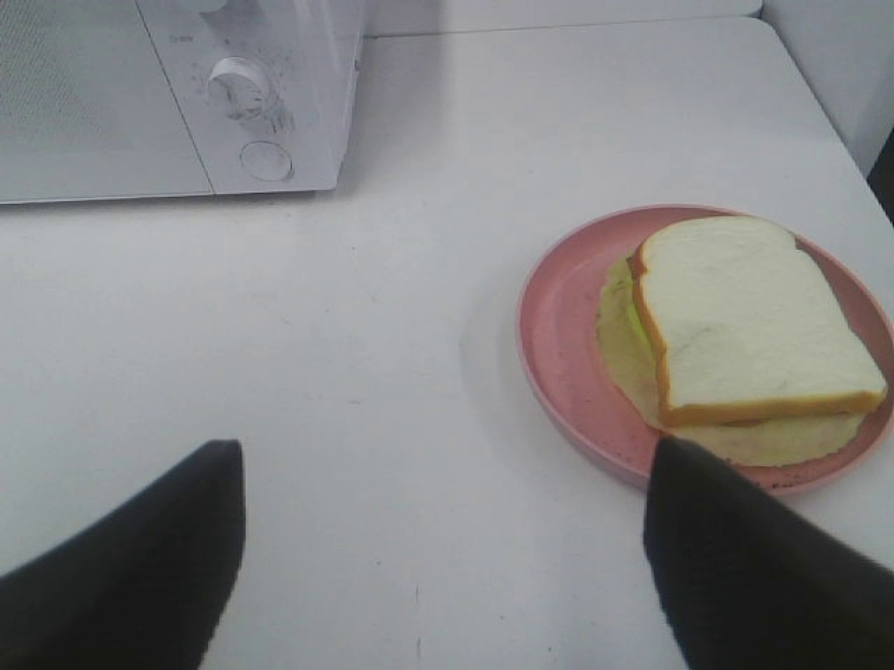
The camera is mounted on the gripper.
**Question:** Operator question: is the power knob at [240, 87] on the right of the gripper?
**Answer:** No.

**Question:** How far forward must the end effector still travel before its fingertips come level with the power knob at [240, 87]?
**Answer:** 0.356 m.

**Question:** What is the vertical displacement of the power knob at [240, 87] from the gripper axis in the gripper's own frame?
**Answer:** Up 0.045 m.

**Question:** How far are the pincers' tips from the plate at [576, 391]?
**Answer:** 0.298 m.

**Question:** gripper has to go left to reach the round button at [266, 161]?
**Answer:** Yes.

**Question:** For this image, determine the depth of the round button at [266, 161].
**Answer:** 0.499 m.

